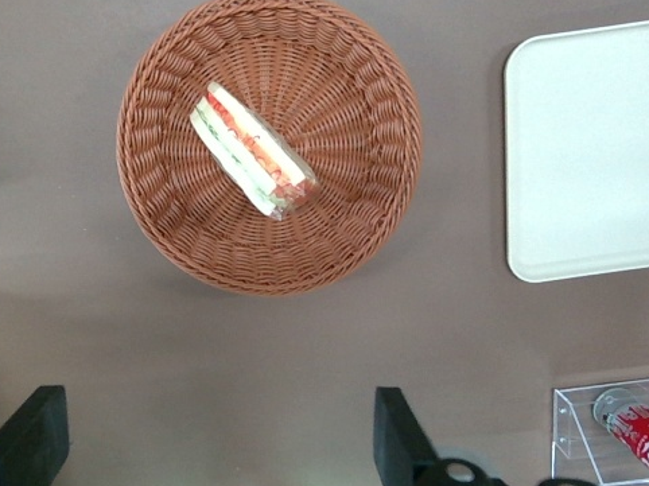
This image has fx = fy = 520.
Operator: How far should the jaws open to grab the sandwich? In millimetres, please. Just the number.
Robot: 55
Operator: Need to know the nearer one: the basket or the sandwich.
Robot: sandwich
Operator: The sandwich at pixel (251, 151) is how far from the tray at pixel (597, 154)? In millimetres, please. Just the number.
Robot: 383
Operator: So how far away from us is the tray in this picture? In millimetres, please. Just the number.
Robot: 559
